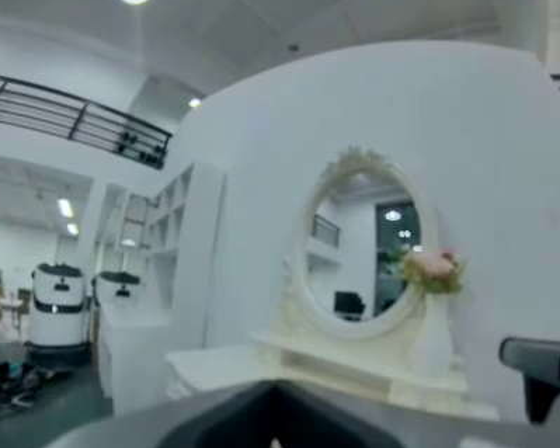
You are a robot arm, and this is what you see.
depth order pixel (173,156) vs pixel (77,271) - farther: Pixel (173,156)
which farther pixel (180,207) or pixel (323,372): Pixel (180,207)
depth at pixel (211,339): 114.0 centimetres
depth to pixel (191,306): 117.5 centimetres
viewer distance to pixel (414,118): 76.4 centimetres
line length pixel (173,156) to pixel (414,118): 303.0 centimetres
